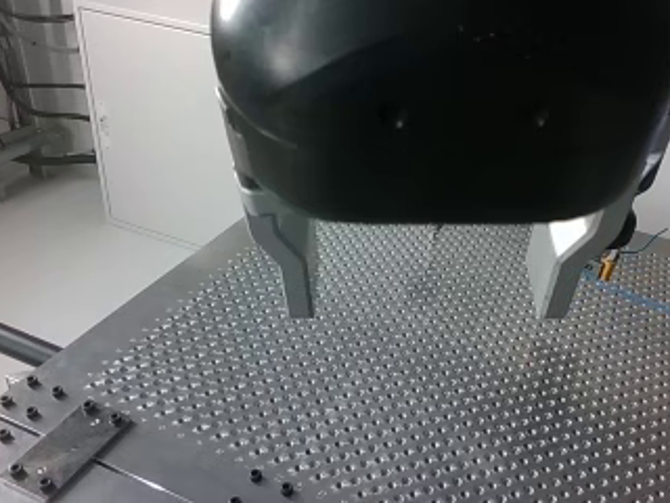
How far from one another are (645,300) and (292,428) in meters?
0.51

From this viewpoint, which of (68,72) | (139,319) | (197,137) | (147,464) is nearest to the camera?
(147,464)

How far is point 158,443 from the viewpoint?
0.57 meters

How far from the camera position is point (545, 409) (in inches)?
24.71

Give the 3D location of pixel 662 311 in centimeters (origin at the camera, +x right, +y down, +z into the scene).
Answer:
(42.1, 7.7, 79.3)

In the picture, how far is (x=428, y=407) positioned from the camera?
62.3 cm

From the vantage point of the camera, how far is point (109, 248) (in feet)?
6.91

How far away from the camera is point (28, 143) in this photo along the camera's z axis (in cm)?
232.7

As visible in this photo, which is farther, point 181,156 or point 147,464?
point 181,156

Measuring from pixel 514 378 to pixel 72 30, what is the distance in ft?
6.53

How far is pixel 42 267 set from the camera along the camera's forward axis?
199.7 cm

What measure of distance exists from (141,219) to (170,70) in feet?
1.81

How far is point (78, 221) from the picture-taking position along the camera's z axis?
7.330 ft

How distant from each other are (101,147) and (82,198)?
40.0 centimetres

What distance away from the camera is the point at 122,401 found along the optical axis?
60.9cm

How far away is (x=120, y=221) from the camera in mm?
2166

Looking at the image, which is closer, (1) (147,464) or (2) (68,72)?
(1) (147,464)

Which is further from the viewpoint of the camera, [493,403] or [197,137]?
[197,137]

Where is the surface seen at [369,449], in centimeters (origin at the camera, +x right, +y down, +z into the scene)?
(3.1, 18.0, 57.4)

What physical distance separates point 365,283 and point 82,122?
1.87m

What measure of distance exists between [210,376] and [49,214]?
6.033ft

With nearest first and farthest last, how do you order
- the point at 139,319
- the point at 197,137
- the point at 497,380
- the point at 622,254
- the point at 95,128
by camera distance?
the point at 497,380 → the point at 139,319 → the point at 622,254 → the point at 197,137 → the point at 95,128

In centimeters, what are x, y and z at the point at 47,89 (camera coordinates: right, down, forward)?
(-99.0, -55.9, 230.0)
